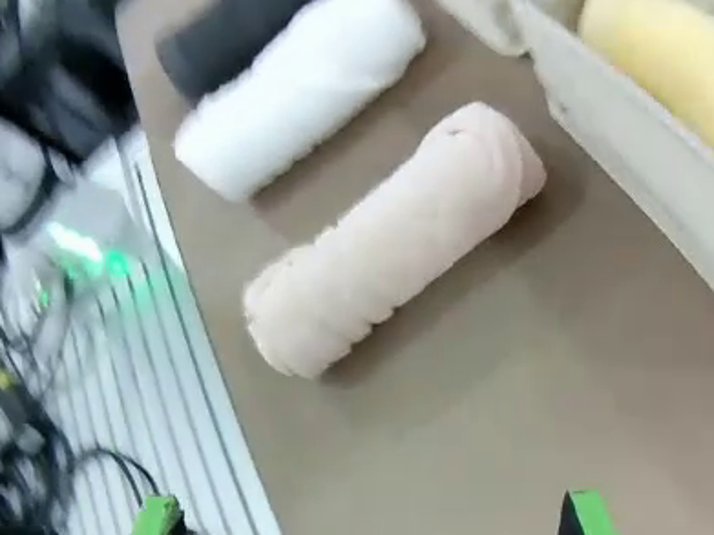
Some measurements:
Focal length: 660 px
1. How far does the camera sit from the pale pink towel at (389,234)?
39.6 centimeters
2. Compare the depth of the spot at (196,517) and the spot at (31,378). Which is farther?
the spot at (31,378)
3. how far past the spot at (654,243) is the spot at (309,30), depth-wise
12.3 centimeters
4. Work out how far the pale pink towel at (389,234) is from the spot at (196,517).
42.2 centimeters
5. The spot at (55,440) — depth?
78.7 centimeters
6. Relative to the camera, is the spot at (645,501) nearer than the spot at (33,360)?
yep
